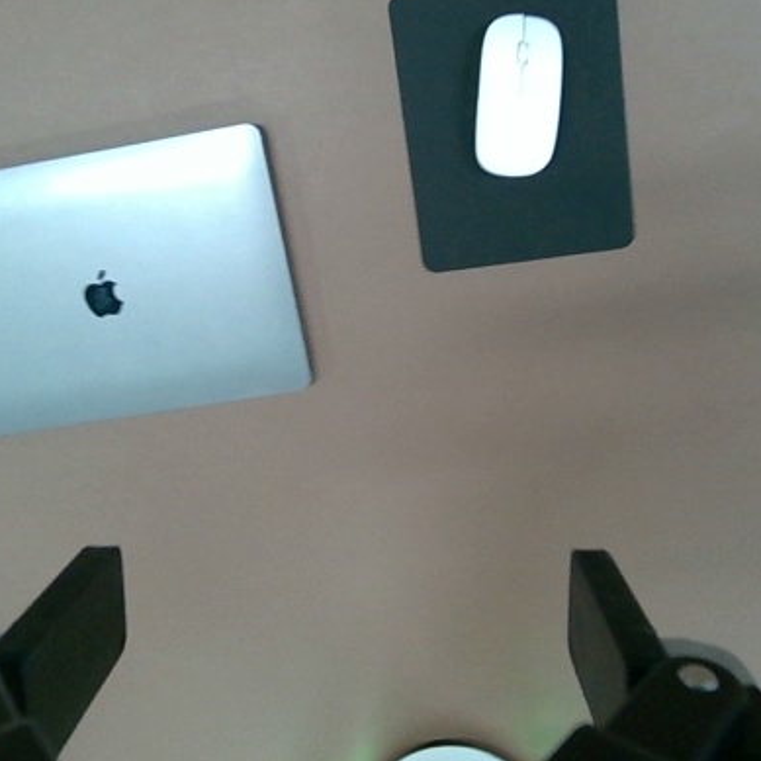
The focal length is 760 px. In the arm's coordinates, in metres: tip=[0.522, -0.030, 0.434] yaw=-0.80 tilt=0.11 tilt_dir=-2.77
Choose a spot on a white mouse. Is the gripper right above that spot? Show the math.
White mouse: pixel (519, 94)
Going straight down, the gripper lands at: (405, 272)
Offset right in the picture ≈ 0.085 m
Offset up in the picture ≈ 0.132 m
Picture right, in the arm's axes = (cos(yaw), sin(yaw)) = (cos(-0.80), sin(-0.80)) = (0.697, -0.717)
Picture up, in the arm's axes = (-sin(yaw), cos(yaw)) = (0.717, 0.697)
Move = offset right × picture right + offset up × picture up = 0.085 × (0.697, -0.717) + 0.132 × (0.717, 0.697) = (0.154, 0.031) m
Target = tip + move = (0.522, -0.030) + (0.154, 0.031) = (0.676, 0.001) m
Length of the move = √(0.154² + 0.031²) = 0.157 m
Lined up (within 0.02 m)? 0.157 ≥ 0.02, so no
